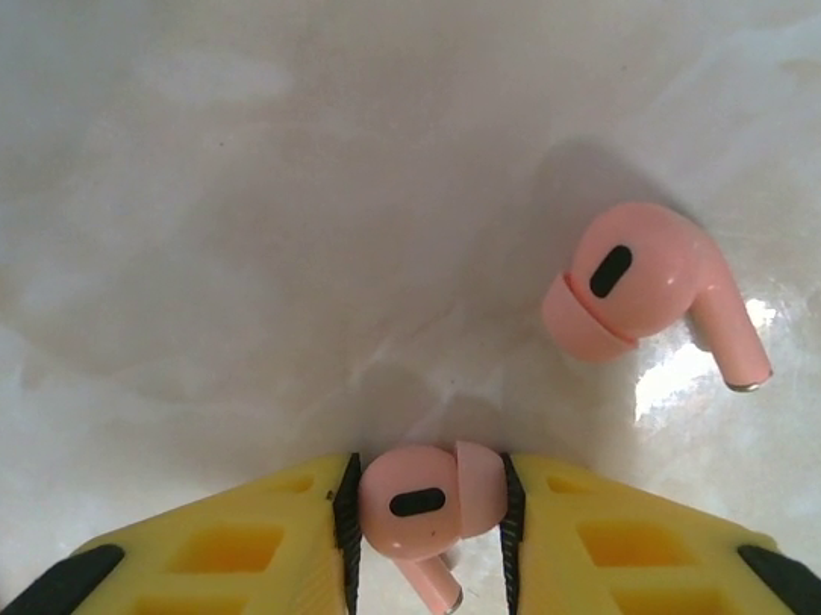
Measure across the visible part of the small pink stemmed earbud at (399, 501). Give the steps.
Actual span ≈ 1.8 cm
Edge pixels: (360, 482), (470, 536)
Span in pixels = √((470 - 360)² + (536 - 482)²) = 123 px
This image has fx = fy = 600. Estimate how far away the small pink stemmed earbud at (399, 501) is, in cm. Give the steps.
Depth = focal length × actual span / span in pixels = 600 × 1.8 / 123 = 8.8 cm
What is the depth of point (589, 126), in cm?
7.5
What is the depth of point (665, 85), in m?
0.073
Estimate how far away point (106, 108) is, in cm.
7.7
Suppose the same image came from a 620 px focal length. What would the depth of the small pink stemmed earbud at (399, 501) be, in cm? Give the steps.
Depth = focal length × actual span / span in pixels = 620 × 1.8 / 123 = 9.1 cm
